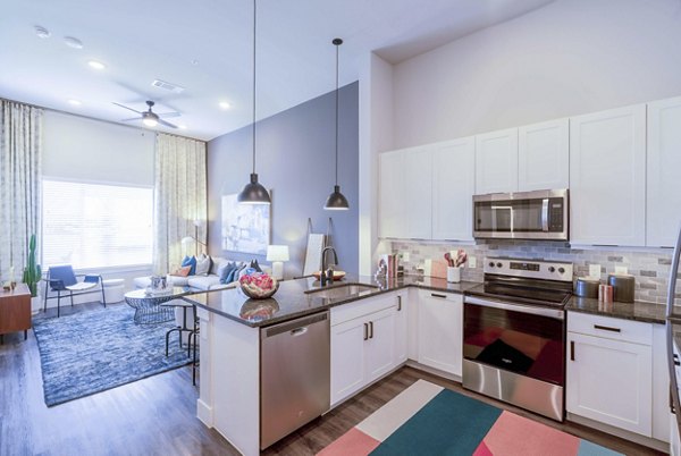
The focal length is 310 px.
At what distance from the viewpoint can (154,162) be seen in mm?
6852

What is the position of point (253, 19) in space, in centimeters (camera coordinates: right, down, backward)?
(-88, -210, -314)

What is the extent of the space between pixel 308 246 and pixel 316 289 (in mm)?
2035

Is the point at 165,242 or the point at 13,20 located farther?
the point at 165,242

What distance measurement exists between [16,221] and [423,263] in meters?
6.67

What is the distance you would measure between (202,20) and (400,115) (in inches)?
96.6

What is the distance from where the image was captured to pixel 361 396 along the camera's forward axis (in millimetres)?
2789

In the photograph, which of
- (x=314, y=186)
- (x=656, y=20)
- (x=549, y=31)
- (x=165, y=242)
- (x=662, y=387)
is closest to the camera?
(x=662, y=387)

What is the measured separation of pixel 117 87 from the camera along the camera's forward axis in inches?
185

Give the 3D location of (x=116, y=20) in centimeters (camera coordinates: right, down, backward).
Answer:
(-229, -212, -318)

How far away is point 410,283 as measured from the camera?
10.6ft

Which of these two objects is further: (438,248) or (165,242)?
(165,242)

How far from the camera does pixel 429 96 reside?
150 inches

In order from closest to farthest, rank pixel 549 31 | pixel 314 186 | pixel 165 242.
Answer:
pixel 549 31 → pixel 314 186 → pixel 165 242

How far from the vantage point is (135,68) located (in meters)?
4.13

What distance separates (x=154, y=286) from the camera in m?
4.50

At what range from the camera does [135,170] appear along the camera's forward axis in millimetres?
6629

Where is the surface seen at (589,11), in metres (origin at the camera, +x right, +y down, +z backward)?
(2.21, -1.92, -2.76)

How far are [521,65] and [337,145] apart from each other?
2.40 metres

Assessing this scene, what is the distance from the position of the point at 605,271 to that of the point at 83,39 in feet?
19.0

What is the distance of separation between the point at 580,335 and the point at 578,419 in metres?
0.67

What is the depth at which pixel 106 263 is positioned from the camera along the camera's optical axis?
250 inches

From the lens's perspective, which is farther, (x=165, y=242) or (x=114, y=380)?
(x=165, y=242)
